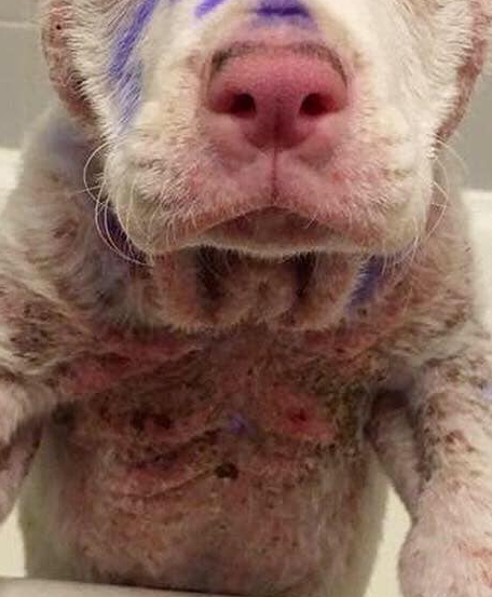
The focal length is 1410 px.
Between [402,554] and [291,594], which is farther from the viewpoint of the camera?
[291,594]

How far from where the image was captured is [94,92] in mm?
684

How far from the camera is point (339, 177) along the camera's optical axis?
1.88 feet

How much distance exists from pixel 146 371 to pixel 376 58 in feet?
0.89

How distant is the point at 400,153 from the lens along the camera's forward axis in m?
0.59

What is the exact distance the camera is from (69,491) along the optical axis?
34.0 inches

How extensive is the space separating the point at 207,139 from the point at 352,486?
366 mm

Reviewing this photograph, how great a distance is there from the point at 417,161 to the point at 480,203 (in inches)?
32.9

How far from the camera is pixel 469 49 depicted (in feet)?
2.32

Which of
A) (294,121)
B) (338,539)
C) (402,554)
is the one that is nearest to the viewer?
(294,121)

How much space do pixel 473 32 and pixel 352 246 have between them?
0.56 feet

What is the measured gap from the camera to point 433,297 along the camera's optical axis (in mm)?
788

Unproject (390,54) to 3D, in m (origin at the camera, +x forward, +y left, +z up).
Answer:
(0.61, -0.06, 0.11)

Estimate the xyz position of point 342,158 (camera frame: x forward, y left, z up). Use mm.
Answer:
(572, -39, 56)

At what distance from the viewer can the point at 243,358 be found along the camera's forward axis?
80cm

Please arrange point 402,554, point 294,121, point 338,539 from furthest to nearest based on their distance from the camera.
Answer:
point 338,539 → point 402,554 → point 294,121

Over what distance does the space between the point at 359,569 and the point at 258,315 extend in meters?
0.28

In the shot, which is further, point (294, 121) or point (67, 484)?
point (67, 484)

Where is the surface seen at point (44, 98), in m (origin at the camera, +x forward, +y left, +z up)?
(1.43, 0.20, 0.20)

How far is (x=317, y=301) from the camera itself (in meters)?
0.72

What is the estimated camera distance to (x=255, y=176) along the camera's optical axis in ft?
1.86

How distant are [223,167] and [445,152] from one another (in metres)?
0.21

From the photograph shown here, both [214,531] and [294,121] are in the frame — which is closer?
[294,121]
